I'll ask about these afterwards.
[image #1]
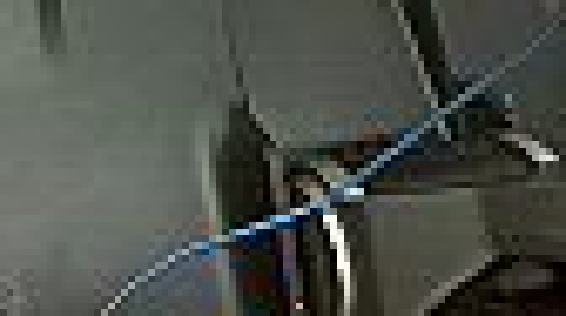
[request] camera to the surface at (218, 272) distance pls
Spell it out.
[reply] forty-one centimetres
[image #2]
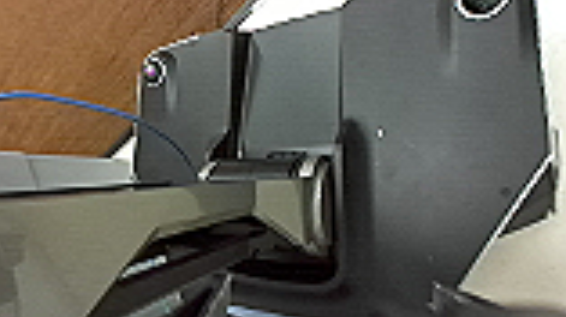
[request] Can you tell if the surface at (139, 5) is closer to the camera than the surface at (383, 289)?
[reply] nope
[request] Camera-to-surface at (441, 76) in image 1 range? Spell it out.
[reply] fifty-five centimetres
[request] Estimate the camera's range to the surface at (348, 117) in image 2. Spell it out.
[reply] forty-two centimetres
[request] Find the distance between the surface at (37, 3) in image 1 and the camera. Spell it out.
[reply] forty-two centimetres
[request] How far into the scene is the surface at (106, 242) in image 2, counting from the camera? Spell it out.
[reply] seventeen centimetres
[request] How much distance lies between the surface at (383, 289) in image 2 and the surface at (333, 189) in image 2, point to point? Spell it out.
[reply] thirteen centimetres
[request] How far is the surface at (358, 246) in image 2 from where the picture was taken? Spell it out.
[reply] forty centimetres
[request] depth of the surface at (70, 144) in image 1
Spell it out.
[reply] forty-one centimetres
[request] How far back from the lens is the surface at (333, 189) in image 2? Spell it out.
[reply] thirty-nine centimetres
